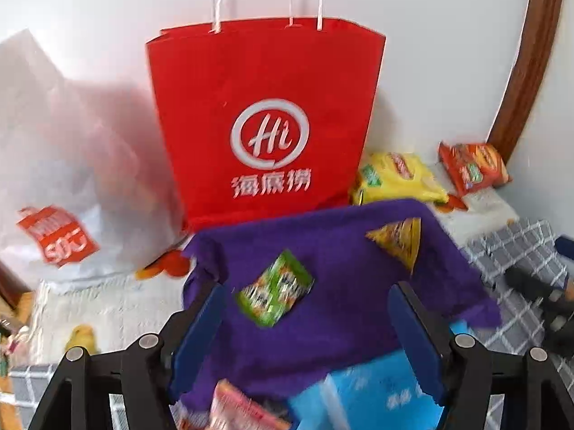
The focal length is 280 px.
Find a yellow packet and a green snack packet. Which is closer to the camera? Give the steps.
Yellow packet: at (400, 238), depth: about 34.2 cm
Green snack packet: at (284, 281), depth: about 27.8 cm
Compare the depths: 27.8 < 34.2
Answer: green snack packet
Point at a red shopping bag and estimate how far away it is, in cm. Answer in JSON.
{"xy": [264, 106], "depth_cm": 25.9}
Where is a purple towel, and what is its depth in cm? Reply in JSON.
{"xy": [339, 326], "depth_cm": 28.9}
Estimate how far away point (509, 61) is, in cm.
42.3
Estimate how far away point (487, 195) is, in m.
0.502
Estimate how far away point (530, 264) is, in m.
0.360
